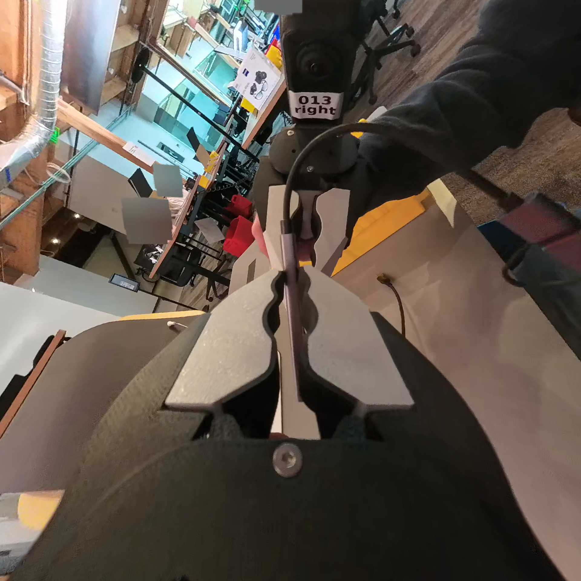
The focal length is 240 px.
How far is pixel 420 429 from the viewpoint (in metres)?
0.06

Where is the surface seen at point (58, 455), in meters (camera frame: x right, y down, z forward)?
(-0.359, 0.256, 0.378)

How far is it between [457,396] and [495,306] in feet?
0.90

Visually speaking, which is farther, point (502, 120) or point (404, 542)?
point (502, 120)

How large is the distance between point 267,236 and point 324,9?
122 mm

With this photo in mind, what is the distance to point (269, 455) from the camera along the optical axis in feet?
0.16

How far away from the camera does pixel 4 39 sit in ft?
9.40

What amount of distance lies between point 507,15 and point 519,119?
3.41 inches

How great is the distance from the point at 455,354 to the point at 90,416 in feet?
1.83

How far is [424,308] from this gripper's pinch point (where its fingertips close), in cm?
26.4

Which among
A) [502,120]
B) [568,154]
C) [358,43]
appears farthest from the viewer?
[568,154]

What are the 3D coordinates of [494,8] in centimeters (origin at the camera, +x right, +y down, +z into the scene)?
(18.7, -25.8, 22.3)

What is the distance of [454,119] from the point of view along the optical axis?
0.24 metres

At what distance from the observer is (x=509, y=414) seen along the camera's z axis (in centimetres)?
22.9

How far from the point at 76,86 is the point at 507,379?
18.161 feet

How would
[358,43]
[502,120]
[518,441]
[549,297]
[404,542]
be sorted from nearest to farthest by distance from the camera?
[404,542] < [358,43] < [518,441] < [502,120] < [549,297]

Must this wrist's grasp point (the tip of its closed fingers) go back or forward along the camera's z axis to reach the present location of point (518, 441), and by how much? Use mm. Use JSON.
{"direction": "forward", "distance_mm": 75}

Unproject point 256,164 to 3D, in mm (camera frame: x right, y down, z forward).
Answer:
(-613, -2283, 4426)

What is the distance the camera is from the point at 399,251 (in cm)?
40.0

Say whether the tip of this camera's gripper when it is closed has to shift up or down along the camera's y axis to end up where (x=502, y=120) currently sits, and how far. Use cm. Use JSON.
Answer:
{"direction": "up", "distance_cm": 15.7}

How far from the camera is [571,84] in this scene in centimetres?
22.2

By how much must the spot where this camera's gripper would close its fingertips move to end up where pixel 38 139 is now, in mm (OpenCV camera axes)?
(-3366, -2005, 3114)

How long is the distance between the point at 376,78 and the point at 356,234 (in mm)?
2695

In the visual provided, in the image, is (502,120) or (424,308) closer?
(502,120)

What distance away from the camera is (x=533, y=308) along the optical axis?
0.802ft

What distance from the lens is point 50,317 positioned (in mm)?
3796

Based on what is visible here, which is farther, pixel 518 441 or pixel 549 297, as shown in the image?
pixel 549 297
